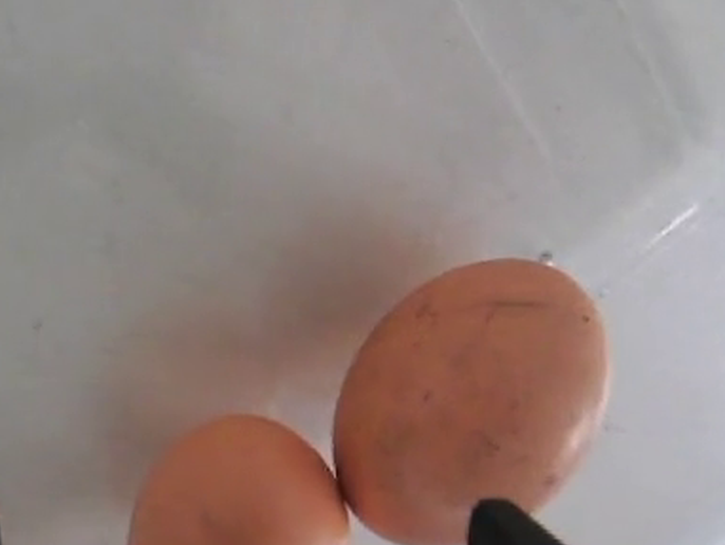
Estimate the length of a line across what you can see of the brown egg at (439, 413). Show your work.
Real size ≈ 4.9 cm
Endpoints: (335, 462), (604, 338)
Apparent size = √((604 - 335)² + (462 - 338)²) = 296 px
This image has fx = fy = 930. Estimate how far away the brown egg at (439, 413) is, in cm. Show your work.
Depth = focal length × real size / apparent size = 930 × 4.9 / 296 = 15.4 cm
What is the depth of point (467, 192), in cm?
18.1
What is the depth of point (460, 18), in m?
0.163
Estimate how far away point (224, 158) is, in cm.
16.4
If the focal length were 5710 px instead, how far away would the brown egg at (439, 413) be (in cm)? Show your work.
Depth = focal length × real size / apparent size = 5710 × 4.9 / 296 = 94.5 cm
